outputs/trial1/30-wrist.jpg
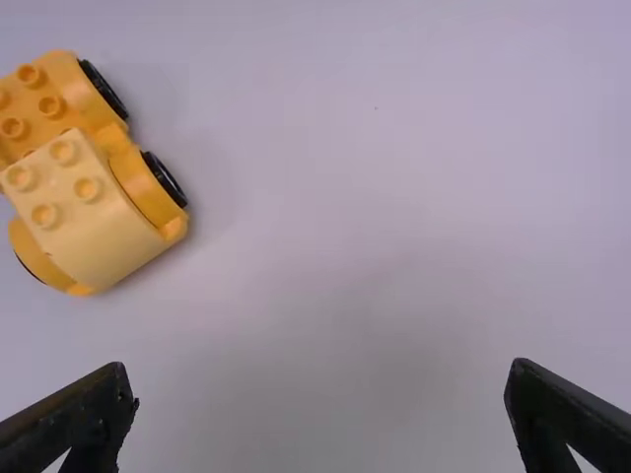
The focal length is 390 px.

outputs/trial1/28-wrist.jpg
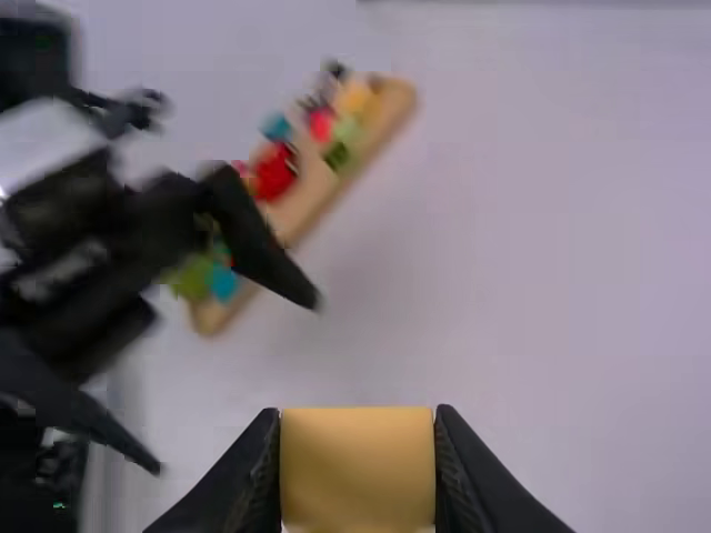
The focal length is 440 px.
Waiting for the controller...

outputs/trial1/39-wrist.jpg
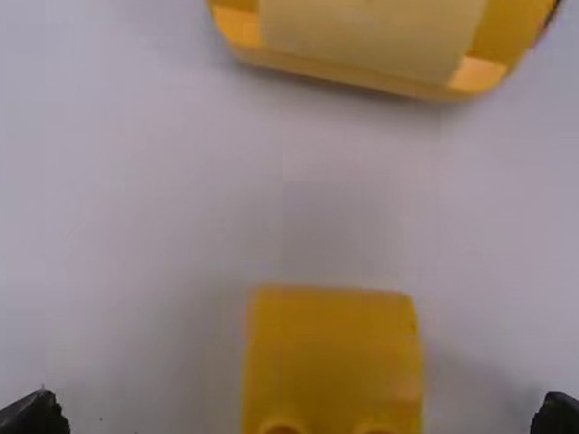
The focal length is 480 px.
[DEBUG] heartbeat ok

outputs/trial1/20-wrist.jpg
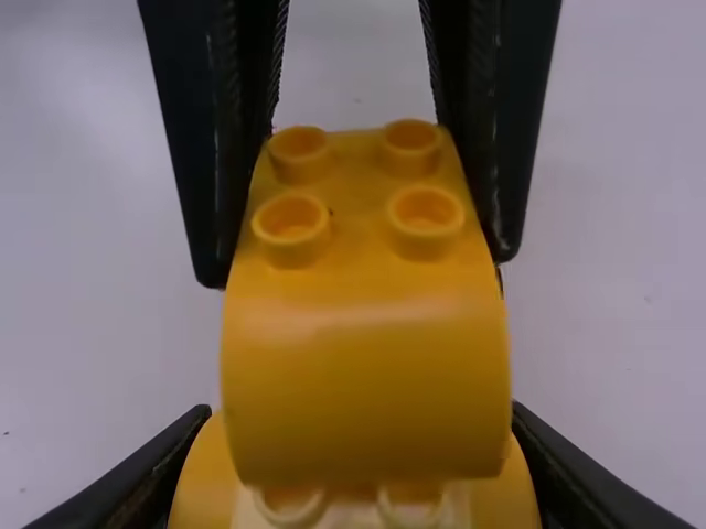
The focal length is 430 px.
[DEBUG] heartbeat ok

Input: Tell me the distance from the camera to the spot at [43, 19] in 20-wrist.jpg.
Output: About 241 millimetres.
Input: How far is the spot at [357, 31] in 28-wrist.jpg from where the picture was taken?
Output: Maybe 694 millimetres.
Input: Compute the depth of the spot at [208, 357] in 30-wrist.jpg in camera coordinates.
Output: 164 millimetres from the camera.
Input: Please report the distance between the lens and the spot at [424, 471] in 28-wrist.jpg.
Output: 83 millimetres.
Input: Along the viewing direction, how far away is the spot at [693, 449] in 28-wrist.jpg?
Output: That's 187 millimetres.
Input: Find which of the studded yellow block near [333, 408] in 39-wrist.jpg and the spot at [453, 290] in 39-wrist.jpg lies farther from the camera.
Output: The more distant is the spot at [453, 290] in 39-wrist.jpg.
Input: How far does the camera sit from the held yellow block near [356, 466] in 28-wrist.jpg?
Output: 84 millimetres or so.
